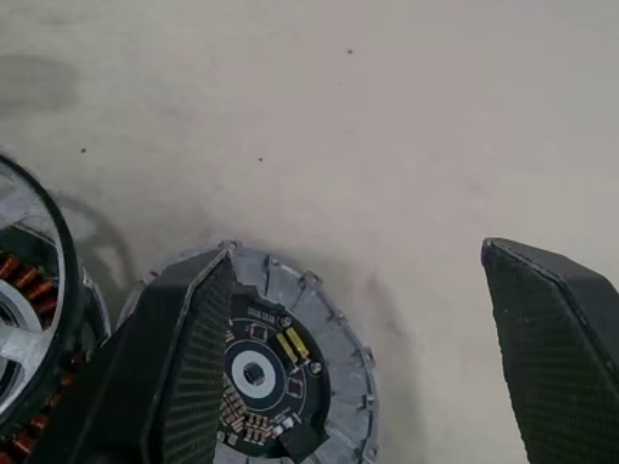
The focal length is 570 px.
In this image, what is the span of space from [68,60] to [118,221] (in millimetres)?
96

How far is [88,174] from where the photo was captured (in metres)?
0.226

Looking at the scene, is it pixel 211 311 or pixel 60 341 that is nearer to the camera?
pixel 211 311

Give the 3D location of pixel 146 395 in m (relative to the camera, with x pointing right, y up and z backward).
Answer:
(-0.018, -0.018, -0.062)

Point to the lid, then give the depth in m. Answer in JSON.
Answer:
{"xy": [272, 407], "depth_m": 0.175}

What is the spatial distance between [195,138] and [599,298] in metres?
0.208

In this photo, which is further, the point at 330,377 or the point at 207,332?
the point at 330,377

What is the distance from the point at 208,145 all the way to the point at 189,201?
0.034 m

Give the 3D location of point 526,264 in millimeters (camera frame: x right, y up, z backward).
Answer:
(32, -5, -84)

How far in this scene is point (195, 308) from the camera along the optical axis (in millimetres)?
75

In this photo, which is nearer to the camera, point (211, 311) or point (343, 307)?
point (211, 311)

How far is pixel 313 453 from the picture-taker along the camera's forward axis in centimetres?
17.0

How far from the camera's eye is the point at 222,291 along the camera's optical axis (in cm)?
9.2

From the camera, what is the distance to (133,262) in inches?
8.13

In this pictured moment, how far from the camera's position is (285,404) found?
17.7 cm

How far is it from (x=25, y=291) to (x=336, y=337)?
0.097 meters

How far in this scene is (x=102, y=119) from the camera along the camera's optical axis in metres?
0.245

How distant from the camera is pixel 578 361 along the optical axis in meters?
0.069
